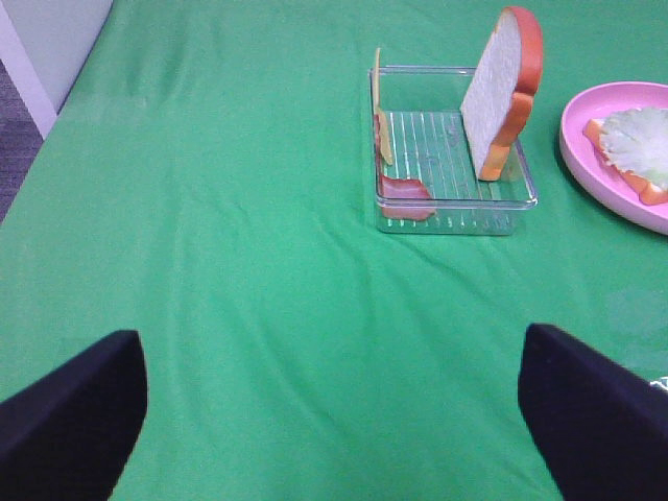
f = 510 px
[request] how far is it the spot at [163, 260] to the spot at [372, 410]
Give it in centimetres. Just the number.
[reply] 21.2
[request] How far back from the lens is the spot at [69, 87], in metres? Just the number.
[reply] 0.587
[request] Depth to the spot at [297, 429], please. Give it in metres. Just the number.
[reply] 0.351
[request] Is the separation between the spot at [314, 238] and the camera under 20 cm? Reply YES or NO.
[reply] NO.
